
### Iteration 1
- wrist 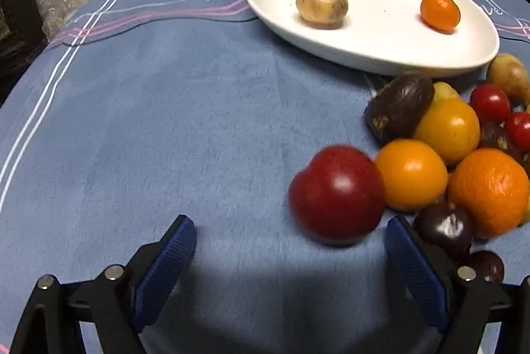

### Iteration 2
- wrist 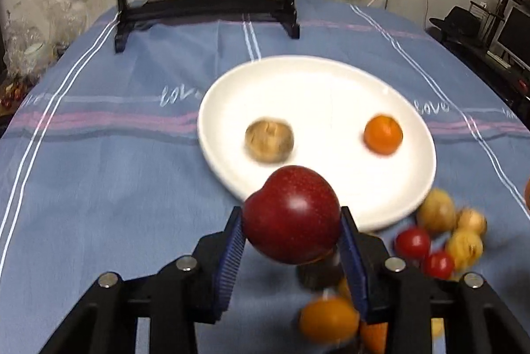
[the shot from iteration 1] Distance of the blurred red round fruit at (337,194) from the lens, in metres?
0.098 m
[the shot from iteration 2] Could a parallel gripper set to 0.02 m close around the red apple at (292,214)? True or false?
false
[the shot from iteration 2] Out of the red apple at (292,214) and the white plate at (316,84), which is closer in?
the red apple
